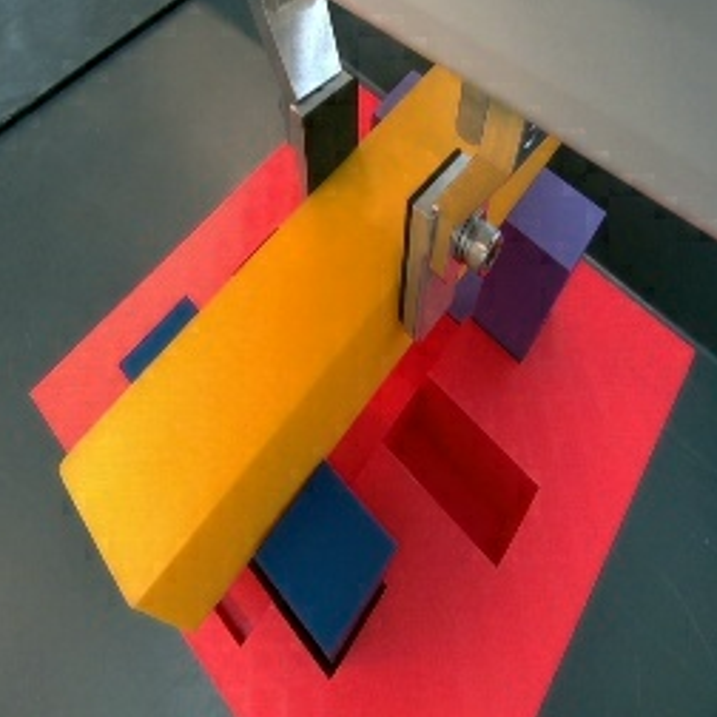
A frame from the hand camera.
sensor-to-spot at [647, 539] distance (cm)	24.4
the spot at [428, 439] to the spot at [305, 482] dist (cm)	12.2
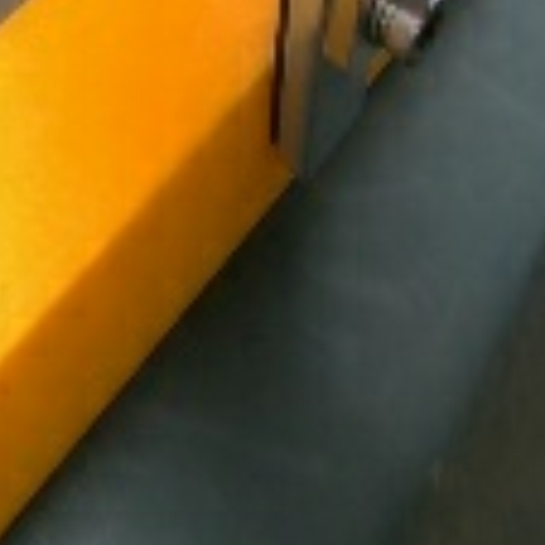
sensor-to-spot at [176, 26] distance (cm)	12.3
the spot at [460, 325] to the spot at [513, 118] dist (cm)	4.5
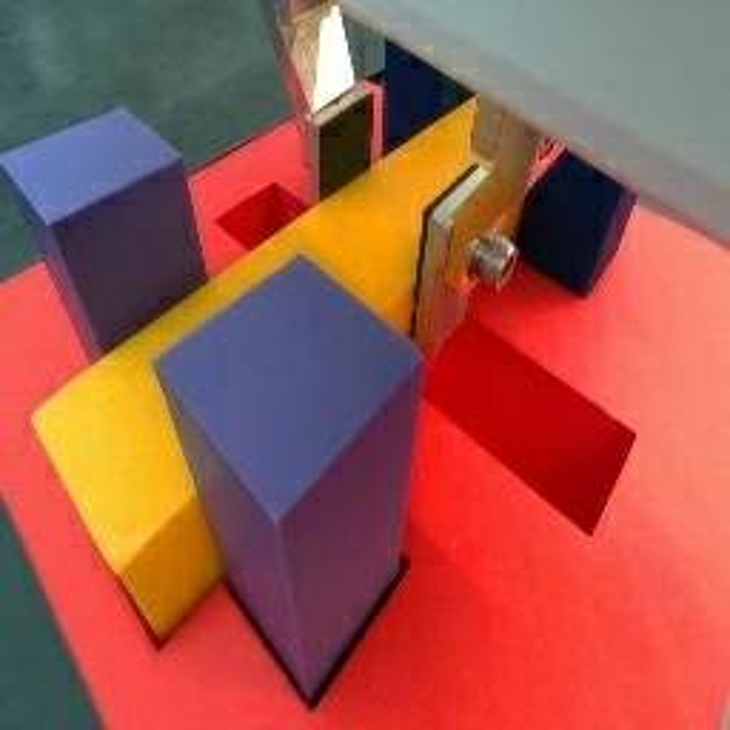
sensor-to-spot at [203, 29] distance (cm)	32.3
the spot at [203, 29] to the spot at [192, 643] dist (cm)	33.1
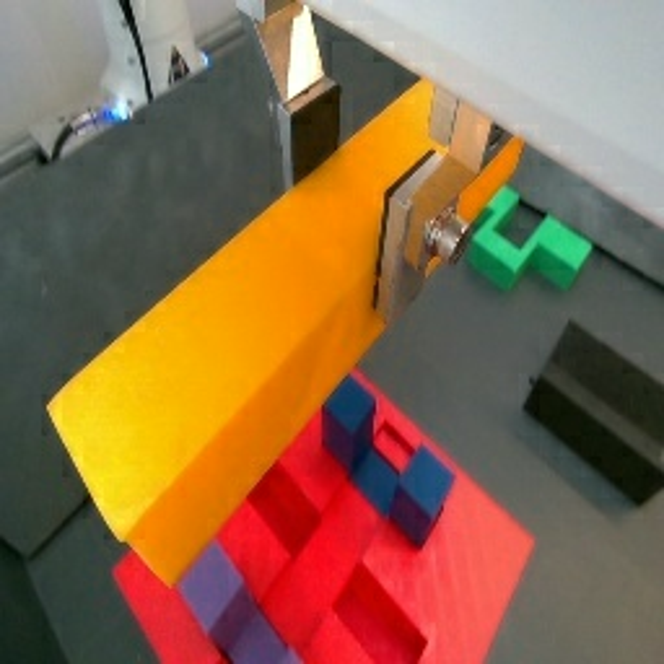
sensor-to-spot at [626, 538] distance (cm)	36.5
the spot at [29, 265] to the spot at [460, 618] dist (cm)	41.7
